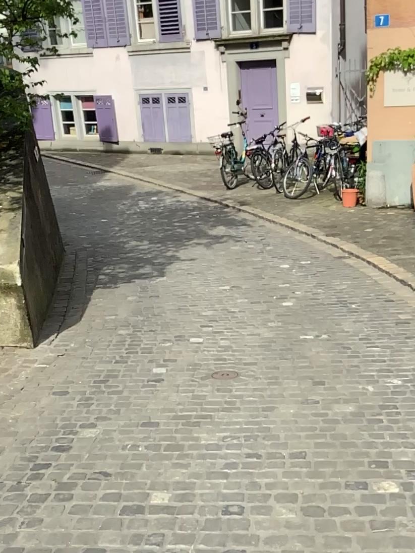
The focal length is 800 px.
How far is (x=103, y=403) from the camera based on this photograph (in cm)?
433

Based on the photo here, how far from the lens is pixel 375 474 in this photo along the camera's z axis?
3284mm

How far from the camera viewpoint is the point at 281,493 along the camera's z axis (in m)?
3.18

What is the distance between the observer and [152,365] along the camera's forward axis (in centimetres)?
492

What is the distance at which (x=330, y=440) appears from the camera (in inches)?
144

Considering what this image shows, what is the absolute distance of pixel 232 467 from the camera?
346 centimetres

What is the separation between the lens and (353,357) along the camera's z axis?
4.86 meters
